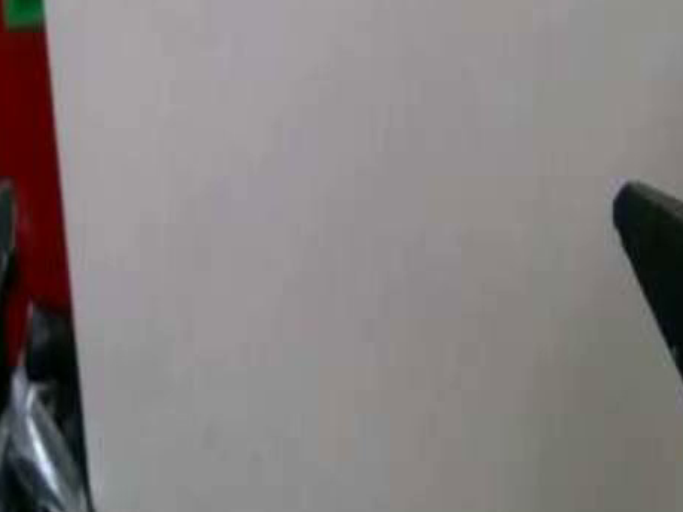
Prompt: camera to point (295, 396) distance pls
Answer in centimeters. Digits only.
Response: 51.3

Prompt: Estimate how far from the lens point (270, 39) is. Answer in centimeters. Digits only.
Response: 46.2

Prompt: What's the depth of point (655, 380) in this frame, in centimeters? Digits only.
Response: 46.6

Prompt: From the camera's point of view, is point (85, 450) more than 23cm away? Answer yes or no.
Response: Yes.

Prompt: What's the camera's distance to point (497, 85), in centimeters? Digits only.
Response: 44.4

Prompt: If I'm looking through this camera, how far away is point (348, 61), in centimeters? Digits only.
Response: 45.7

